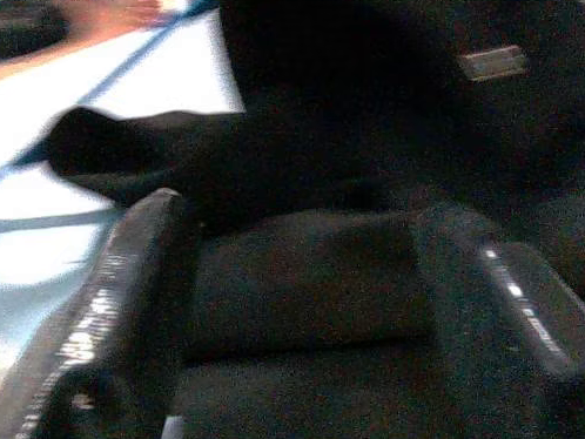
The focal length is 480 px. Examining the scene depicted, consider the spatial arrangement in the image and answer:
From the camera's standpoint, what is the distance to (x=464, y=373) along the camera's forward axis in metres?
0.077

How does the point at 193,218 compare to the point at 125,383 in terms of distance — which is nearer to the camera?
the point at 125,383

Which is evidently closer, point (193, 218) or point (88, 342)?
point (88, 342)

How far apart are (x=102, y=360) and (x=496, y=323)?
0.053 m

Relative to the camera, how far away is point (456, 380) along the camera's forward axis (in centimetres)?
7.9

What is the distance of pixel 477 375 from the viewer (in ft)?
0.241

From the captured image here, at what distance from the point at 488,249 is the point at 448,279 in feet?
0.038

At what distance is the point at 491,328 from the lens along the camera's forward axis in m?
0.070

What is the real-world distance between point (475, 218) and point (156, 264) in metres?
0.054

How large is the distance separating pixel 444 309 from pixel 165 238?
50 mm

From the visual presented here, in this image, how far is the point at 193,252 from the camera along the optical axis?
86 millimetres

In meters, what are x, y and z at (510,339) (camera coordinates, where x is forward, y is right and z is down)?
(0.066, 0.029, 0.016)

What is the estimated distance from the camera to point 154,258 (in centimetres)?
7.0

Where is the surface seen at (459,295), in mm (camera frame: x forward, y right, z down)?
(80, 27, 12)

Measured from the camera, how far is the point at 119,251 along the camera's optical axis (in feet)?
0.227

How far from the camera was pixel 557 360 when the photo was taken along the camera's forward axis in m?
0.060

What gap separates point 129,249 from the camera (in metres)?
0.070

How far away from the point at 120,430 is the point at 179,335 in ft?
0.055

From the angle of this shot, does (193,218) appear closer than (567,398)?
No

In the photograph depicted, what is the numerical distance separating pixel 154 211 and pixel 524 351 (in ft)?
0.193

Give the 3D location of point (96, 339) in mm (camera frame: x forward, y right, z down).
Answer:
(59, -24, 15)
